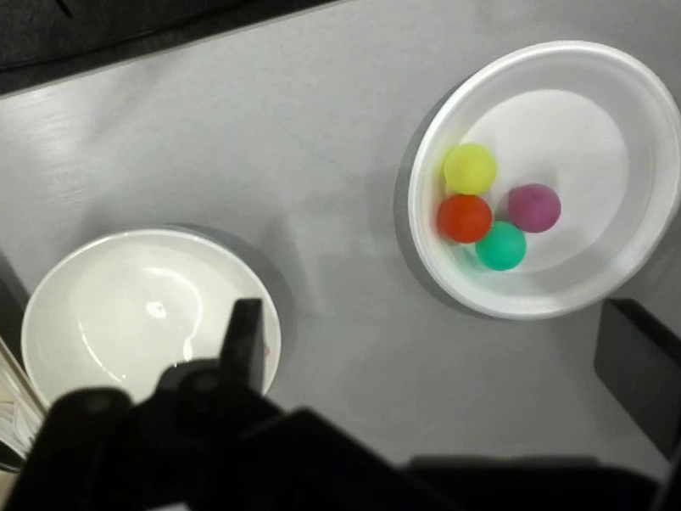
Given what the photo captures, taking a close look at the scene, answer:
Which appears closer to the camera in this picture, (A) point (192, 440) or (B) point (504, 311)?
(A) point (192, 440)

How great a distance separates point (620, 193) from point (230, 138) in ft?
1.055

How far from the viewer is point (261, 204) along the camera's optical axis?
1.581 feet

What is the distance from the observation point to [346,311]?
0.530m

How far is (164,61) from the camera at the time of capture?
0.429 meters

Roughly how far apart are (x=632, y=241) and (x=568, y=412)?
183mm

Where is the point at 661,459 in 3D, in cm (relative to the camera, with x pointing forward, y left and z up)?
(65.8, -32.6, -20.7)

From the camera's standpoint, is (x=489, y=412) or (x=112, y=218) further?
(x=489, y=412)

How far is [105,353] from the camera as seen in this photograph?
0.465 meters

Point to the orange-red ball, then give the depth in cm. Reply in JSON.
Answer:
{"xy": [466, 219], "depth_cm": 46.9}

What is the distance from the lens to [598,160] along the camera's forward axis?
0.515 m

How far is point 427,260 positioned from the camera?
50.2 cm

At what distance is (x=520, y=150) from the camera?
50.2 cm

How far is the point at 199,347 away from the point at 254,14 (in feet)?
2.617

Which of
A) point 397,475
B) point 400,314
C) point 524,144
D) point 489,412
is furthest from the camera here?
point 489,412

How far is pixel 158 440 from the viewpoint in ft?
0.363

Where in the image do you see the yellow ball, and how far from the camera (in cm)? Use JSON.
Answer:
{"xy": [471, 168], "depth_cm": 46.6}

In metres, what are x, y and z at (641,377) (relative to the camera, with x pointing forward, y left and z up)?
(0.142, -0.066, -0.027)
